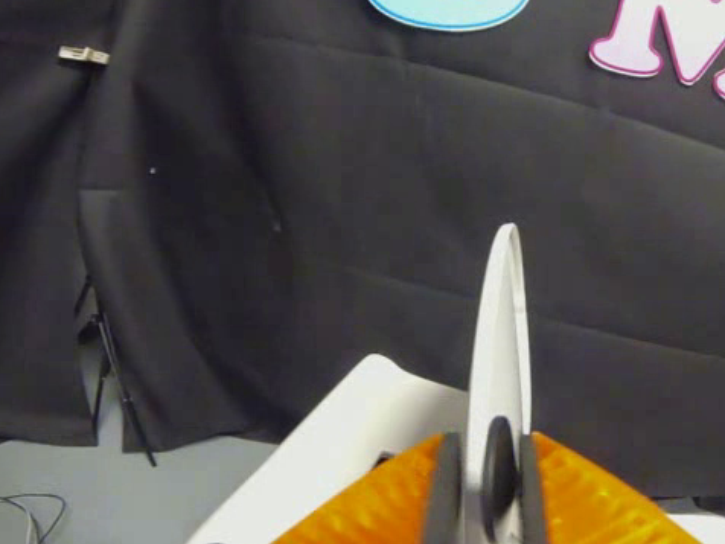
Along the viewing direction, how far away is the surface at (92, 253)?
99 centimetres.
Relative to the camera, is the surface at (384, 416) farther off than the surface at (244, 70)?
No.
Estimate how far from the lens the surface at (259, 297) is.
104 centimetres.
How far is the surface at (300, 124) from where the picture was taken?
88 centimetres.
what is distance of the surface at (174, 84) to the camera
95 centimetres.
